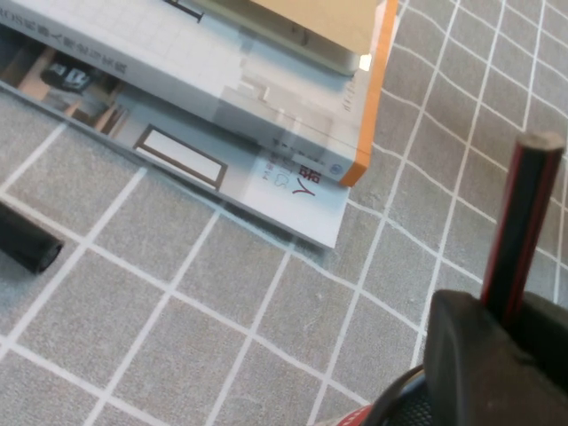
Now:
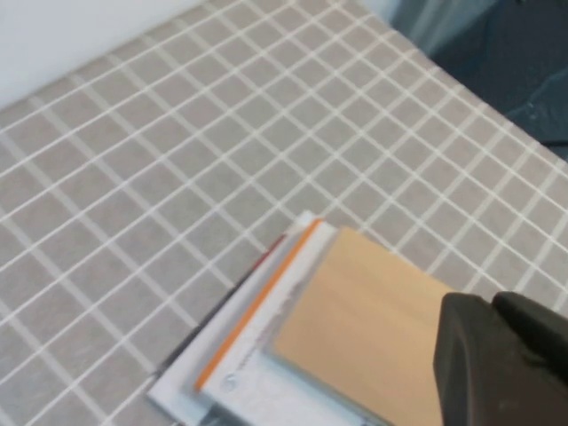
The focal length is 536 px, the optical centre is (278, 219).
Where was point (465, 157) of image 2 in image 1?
out of view
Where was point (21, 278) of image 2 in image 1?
out of view
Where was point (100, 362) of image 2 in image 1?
out of view
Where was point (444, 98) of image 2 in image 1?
out of view
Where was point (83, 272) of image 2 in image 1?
out of view
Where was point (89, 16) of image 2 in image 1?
out of view
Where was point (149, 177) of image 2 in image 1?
out of view
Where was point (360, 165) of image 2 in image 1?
out of view
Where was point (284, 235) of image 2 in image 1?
out of view
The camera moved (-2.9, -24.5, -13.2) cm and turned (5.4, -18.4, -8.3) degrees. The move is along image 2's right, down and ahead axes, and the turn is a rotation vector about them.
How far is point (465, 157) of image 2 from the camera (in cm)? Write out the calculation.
In image 1: out of view, so can't triangulate
Depth ≈ 60.4 cm
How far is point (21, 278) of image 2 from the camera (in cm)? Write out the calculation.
In image 1: out of view, so can't triangulate
Depth ≈ 44.5 cm
